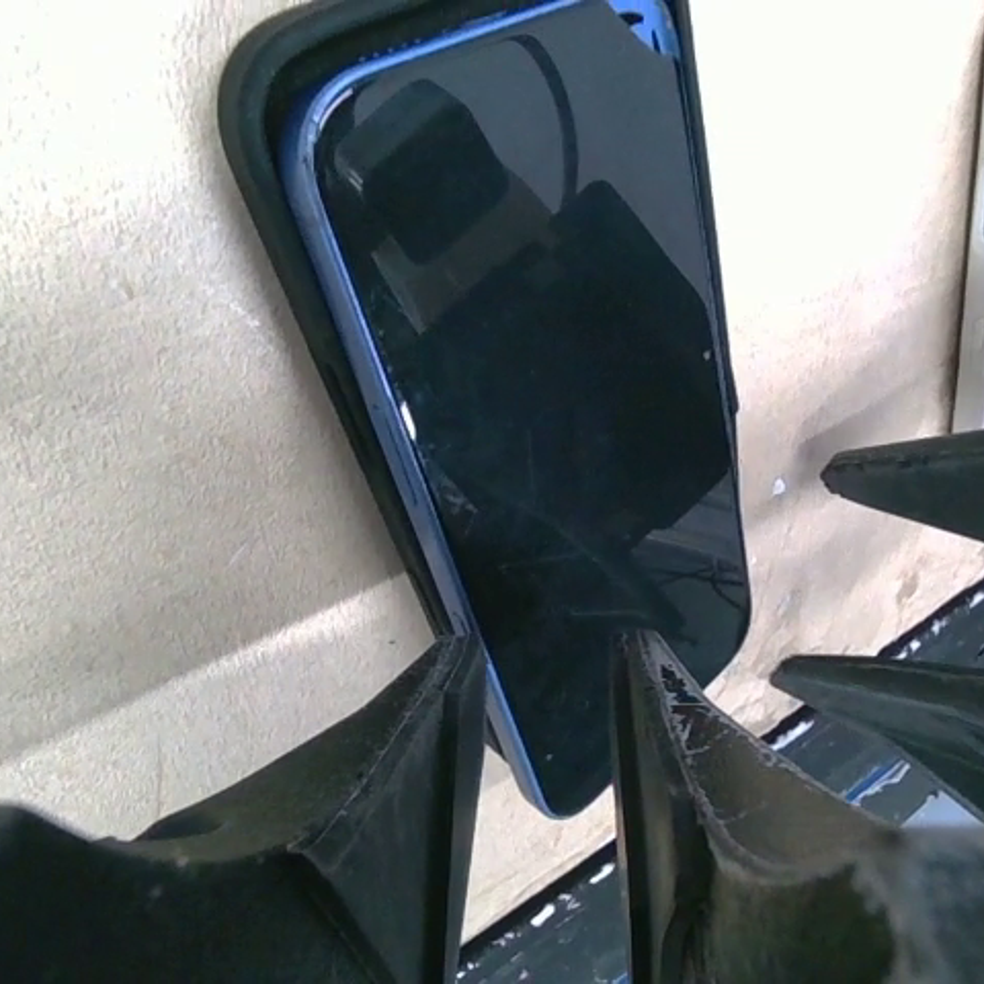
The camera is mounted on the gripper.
<question>Tool tip moves 0.9 in along its heading. Still short of the phone at 490,154 afterwards? Reply YES or NO.</question>
<answer>YES</answer>
<question>Give the horizontal offset in the image from the fingertips to the phone at 490,154. Reply in plain English.</question>
<answer>Something like 0.3 in to the left.</answer>
